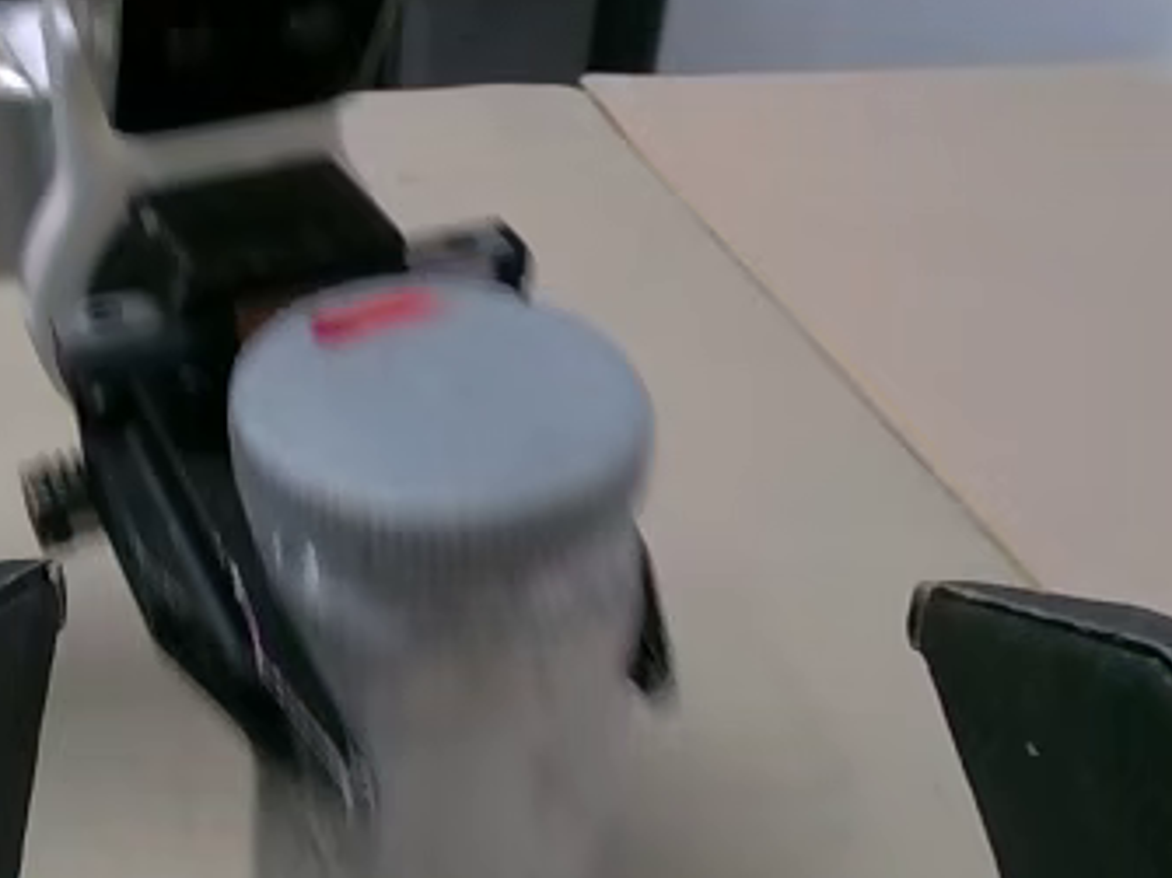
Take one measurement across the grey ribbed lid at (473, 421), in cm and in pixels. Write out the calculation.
True size ≈ 4.9 cm
Endpoints: (232, 421), (648, 421)
Size in pixels = 648 − 232 = 416 px
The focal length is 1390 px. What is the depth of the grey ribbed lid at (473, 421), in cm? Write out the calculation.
Distance from the camera = focal length × true size / size in pixels = 1390 × 4.9 / 416 = 16.4 cm
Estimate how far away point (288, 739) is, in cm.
16.8
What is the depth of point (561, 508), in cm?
15.0
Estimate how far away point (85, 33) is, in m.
0.196
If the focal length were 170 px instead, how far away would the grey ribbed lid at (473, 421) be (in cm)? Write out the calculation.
Distance from the camera = focal length × true size / size in pixels = 170 × 4.9 / 416 = 2.0 cm
